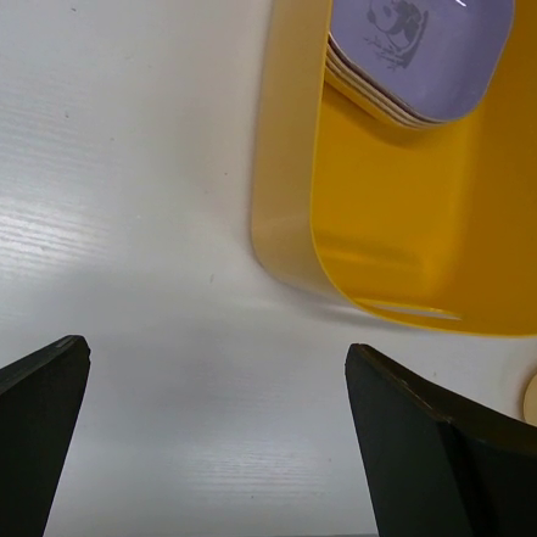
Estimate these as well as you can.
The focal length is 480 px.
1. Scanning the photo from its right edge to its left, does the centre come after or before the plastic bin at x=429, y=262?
After
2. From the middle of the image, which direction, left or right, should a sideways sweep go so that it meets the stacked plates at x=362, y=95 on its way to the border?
Right
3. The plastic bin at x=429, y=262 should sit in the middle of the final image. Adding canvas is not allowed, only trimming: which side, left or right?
Left
